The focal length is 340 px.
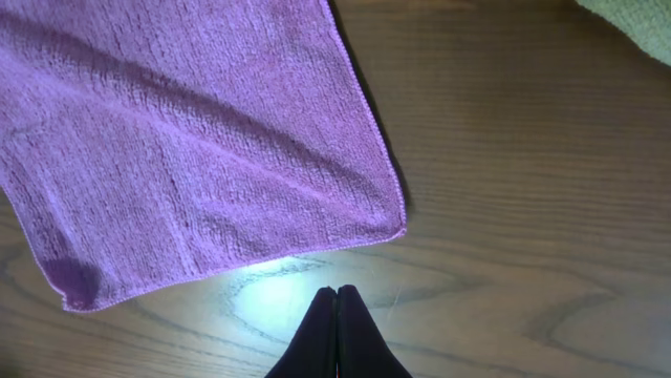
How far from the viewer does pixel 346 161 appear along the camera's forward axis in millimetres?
237

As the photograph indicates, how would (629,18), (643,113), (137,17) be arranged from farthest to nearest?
(137,17) → (643,113) → (629,18)

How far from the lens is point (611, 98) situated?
0.689ft

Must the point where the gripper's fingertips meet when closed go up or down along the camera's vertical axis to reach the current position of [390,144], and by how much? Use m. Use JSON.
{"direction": "up", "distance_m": 0.064}

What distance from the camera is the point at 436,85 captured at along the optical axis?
0.223 metres

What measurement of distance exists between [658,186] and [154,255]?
35.8 cm

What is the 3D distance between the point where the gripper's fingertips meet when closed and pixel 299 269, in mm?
165

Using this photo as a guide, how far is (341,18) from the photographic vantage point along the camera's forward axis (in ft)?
0.736

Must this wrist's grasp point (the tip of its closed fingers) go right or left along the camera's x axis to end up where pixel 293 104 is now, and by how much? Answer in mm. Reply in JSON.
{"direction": "left", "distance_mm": 27}

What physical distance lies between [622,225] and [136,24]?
360 mm

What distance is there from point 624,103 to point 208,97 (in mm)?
273

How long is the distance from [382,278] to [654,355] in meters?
0.189

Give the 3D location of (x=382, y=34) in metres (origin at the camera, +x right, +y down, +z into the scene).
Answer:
(0.033, -0.100, 0.222)

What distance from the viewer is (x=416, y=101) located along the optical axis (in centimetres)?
22.6

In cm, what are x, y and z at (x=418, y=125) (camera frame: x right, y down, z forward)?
(5.8, -4.2, 22.8)

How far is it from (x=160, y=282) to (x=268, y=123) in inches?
6.18

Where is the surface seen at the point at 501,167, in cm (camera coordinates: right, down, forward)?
(11.2, -1.3, 22.5)

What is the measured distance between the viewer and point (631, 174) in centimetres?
21.5

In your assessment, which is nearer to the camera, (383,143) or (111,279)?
(383,143)

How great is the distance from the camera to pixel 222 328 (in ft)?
0.894

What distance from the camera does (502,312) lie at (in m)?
0.240

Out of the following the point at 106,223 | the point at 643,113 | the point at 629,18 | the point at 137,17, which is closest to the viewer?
the point at 629,18

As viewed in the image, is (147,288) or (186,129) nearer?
(186,129)

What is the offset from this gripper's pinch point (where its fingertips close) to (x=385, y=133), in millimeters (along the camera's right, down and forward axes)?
(36, -71, 138)

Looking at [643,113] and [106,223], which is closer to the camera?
[643,113]

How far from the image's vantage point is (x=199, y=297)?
10.67 inches

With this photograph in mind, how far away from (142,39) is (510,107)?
0.259m
